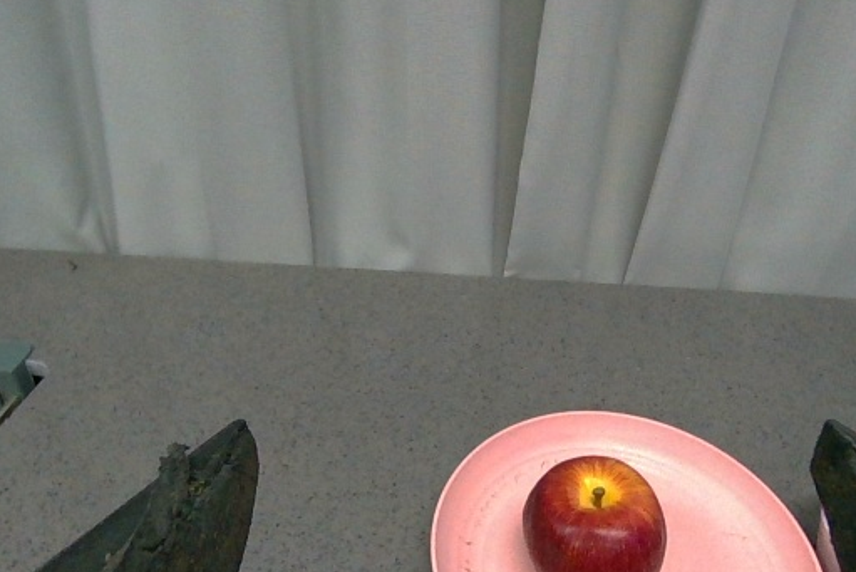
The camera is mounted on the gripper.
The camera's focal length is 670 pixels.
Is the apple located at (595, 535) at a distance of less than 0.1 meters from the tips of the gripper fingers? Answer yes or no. no
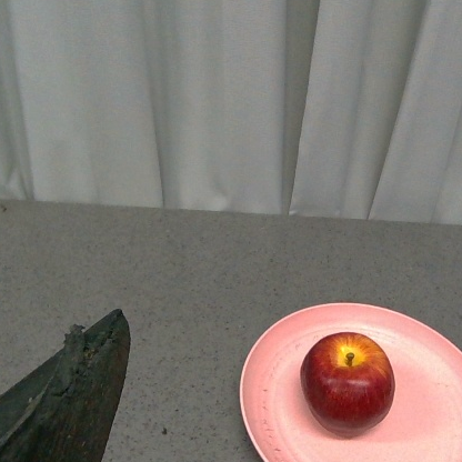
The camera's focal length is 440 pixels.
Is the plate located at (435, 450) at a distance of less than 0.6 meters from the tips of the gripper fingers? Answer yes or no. yes
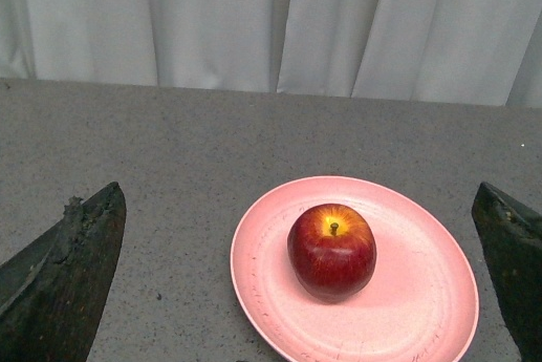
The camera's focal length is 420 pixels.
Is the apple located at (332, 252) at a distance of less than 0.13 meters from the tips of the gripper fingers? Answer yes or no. no
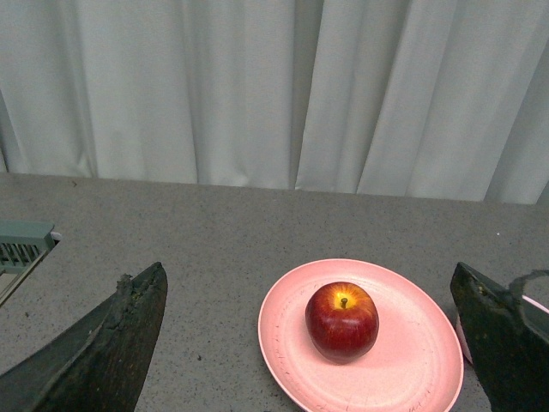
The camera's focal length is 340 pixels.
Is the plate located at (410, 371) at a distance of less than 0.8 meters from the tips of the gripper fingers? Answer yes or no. yes
